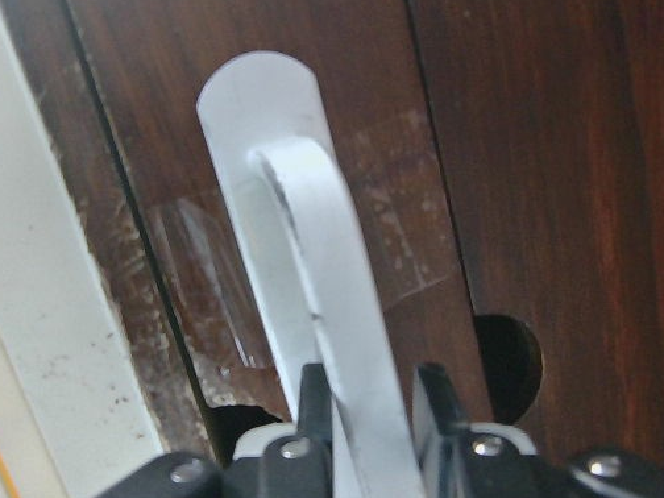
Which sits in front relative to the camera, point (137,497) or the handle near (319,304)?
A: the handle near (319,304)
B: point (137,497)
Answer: B
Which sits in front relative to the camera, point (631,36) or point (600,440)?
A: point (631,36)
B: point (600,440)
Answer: A
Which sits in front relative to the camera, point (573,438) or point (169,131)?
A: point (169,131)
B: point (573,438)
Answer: A
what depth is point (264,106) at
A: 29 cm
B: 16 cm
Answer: B
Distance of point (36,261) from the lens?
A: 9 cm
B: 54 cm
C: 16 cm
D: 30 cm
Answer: C
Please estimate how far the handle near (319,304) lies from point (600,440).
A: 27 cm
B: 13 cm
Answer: B
